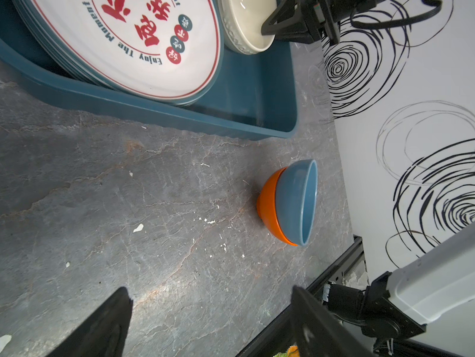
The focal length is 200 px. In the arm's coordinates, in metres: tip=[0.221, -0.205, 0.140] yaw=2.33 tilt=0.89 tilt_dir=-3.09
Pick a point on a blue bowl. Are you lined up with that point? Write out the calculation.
Blue bowl: at (295, 194)
Going straight down, the gripper lands at: (123, 256)
Gap right in the image ~ 0.177 m
Gap up in the image ~ 0.061 m
Image right, in the arm's axes = (cos(yaw), sin(yaw)) = (cos(2.33), sin(2.33)) = (-0.688, 0.725)
Image up, in the arm's axes = (-sin(yaw), cos(yaw)) = (-0.725, -0.688)
Move = gap right * image right + gap up * image up = 0.177 * (-0.688, 0.725) + 0.061 * (-0.725, -0.688) = (-0.166, 0.086) m
Goal = tip + move = (0.221, -0.205) + (-0.166, 0.086) = (0.055, -0.119) m
Distance to move = sqrt((-0.166)**2 + 0.086**2) = 0.187 m
Lined up (within 0.02 m)? 0.187 >= 0.02, so no
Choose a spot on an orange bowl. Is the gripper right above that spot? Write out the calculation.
Orange bowl: at (265, 201)
Going straight down, the gripper lands at: (123, 256)
Gap right in the image ~ 0.184 m
Gap up in the image ~ 0.056 m
Image right, in the arm's axes = (cos(yaw), sin(yaw)) = (cos(2.33), sin(2.33)) = (-0.688, 0.725)
Image up, in the arm's axes = (-sin(yaw), cos(yaw)) = (-0.725, -0.688)
Move = gap right * image right + gap up * image up = 0.184 * (-0.688, 0.725) + 0.056 * (-0.725, -0.688) = (-0.167, 0.095) m
Goal = tip + move = (0.221, -0.205) + (-0.167, 0.095) = (0.054, -0.110) m
Distance to move = sqrt((-0.167)**2 + 0.095**2) = 0.192 m
Lined up (within 0.02 m)? 0.192 >= 0.02, so no
